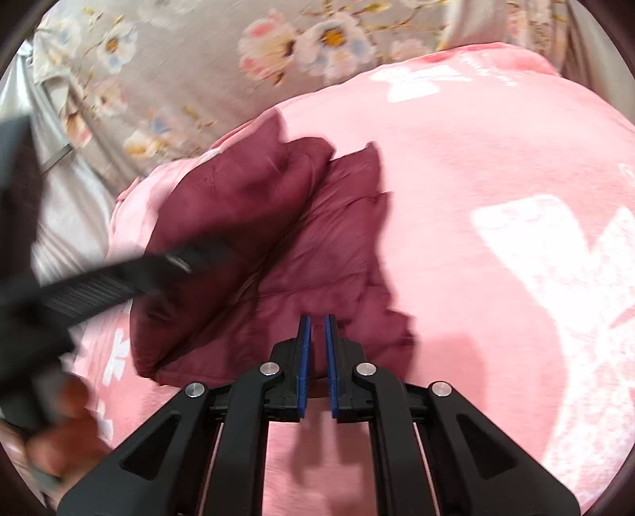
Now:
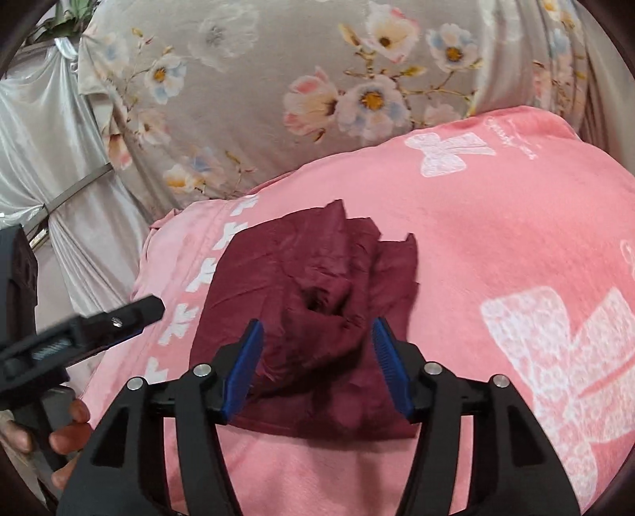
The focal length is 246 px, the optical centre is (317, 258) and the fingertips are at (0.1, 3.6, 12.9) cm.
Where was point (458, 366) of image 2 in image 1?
[454, 288]
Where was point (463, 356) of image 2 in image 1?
[460, 275]
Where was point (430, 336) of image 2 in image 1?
[413, 256]
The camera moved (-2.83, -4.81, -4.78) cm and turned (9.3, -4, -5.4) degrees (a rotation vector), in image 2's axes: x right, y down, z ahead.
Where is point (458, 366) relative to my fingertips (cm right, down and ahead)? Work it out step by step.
In image 1: (454, 288)
Lens distortion: too large to triangulate
Estimated depth ≈ 19.2 cm
Right of the camera ≈ 13.6 cm
Down from the camera ≈ 10.5 cm
From the fingertips = (right, down, depth) - fingertips = (13.6, 10.5, 19.2) - (0.1, 3.6, 12.9) = (13.5, 6.9, 6.3) cm
Between the fingers? no
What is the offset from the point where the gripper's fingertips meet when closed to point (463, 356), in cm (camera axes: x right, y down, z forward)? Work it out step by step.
In image 1: (460, 275)
Lens distortion: too large to triangulate
Estimated depth ≈ 19.7 cm
Right of the camera ≈ 14.5 cm
Down from the camera ≈ 9.7 cm
From the fingertips = (right, down, depth) - fingertips = (14.5, 9.7, 19.7) - (0.1, 3.6, 12.9) = (14.4, 6.1, 6.8) cm
Between the fingers? no
